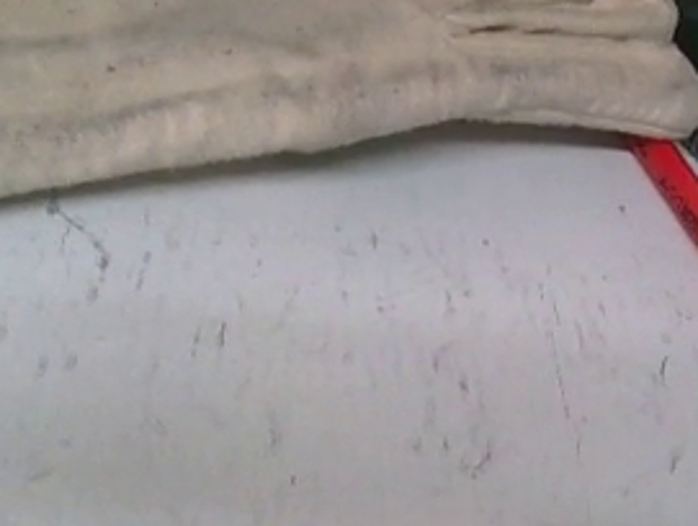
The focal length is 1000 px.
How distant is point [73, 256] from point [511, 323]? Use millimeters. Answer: It comes to 102 mm.
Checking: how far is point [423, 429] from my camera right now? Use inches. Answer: Its depth is about 8.5 in.
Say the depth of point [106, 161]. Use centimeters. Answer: Roughly 24.3 cm.
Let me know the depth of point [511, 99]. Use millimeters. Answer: Somewhere near 270 mm.
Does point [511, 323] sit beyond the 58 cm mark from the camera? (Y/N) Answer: N
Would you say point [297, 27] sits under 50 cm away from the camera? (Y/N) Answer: Y
